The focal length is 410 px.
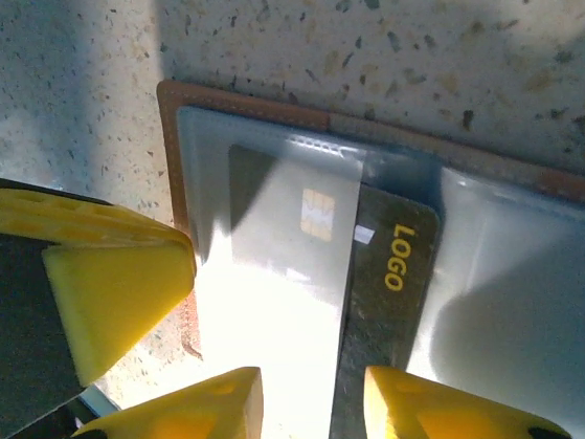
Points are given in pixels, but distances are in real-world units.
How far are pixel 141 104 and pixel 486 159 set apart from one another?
110 millimetres

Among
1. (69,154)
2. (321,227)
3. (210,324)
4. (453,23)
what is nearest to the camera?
(453,23)

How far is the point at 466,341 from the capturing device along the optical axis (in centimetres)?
8.1

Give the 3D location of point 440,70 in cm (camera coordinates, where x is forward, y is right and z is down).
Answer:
(7.4, 2.7, -2.7)

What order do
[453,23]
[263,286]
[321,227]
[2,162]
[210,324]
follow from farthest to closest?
[2,162]
[210,324]
[263,286]
[321,227]
[453,23]

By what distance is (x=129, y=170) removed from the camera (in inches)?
6.21

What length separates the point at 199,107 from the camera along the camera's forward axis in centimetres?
11.4

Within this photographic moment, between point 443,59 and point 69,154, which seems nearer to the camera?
point 443,59

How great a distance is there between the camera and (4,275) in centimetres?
8.7

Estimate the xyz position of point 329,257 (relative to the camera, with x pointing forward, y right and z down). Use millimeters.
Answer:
(95, 9, 9)

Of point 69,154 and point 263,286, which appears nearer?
point 263,286

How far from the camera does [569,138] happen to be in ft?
0.213

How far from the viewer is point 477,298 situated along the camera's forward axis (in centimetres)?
7.6

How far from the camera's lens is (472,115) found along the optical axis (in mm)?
73

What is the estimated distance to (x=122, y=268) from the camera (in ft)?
0.332

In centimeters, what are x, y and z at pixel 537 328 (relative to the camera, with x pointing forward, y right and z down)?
(7.1, 4.4, 2.0)

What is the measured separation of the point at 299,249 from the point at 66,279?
5.3 cm

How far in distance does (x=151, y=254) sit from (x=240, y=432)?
0.057 metres

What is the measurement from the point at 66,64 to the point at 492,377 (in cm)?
17.4

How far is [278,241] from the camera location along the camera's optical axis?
104 millimetres

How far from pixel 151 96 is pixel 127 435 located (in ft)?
0.335

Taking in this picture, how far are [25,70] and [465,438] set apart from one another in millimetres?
212
